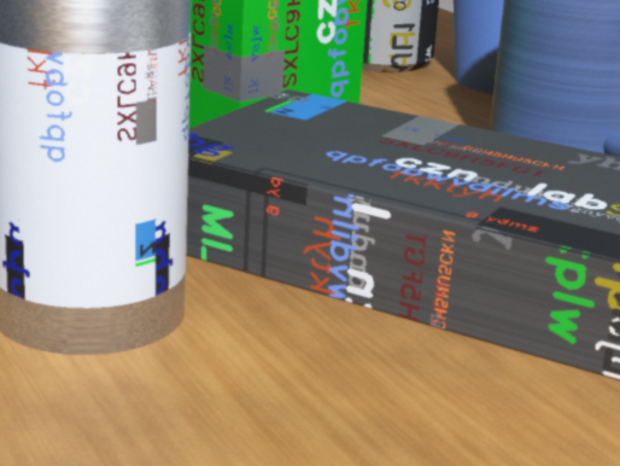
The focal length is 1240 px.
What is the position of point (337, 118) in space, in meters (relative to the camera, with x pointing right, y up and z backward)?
(0.010, 0.042, -0.460)

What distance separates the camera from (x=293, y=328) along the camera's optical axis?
1.236 feet

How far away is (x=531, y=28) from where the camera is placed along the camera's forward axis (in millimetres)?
495

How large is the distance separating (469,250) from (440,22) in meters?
0.460

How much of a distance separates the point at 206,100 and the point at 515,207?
0.173 metres

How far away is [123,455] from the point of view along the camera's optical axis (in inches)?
12.05

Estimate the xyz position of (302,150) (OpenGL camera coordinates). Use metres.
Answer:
(-0.003, 0.028, -0.423)

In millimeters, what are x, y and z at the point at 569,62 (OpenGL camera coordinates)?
(102, 67, -489)

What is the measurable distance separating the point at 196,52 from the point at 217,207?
0.394 ft

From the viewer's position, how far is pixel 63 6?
0.316 m

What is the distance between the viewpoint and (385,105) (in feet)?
2.012

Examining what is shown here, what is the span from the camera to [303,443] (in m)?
0.316

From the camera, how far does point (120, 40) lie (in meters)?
0.322

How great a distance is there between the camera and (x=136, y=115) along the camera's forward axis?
0.333 meters

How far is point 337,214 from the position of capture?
1.272 ft

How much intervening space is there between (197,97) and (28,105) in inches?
7.51

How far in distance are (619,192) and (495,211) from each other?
0.162 ft
